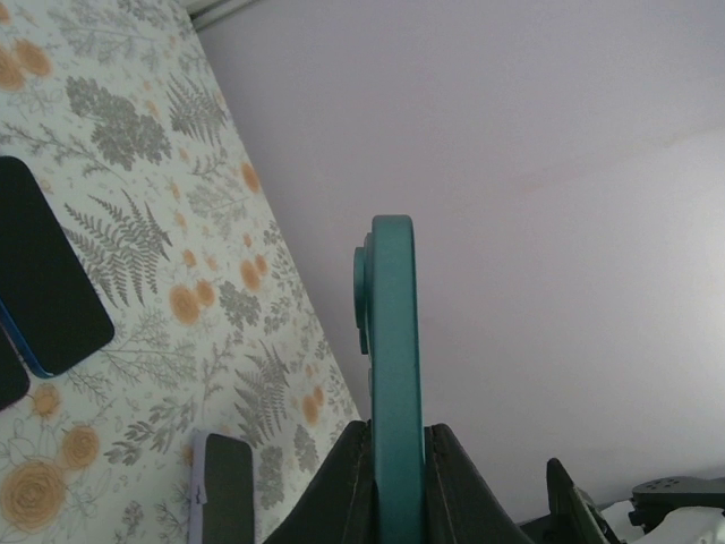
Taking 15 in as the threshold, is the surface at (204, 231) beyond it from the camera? yes
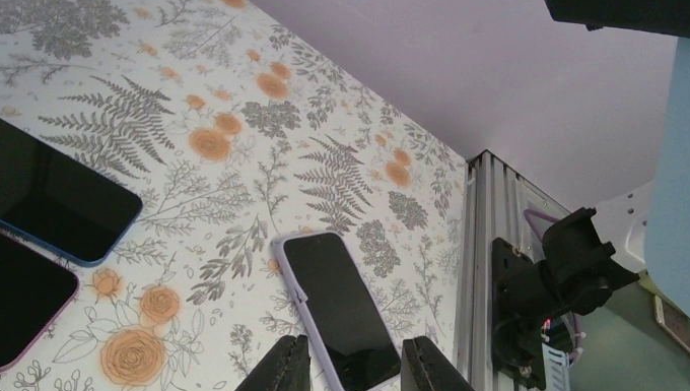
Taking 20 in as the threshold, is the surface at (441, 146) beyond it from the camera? yes
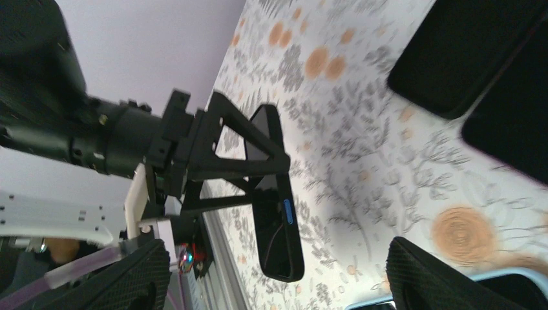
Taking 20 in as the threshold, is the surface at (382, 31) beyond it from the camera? no
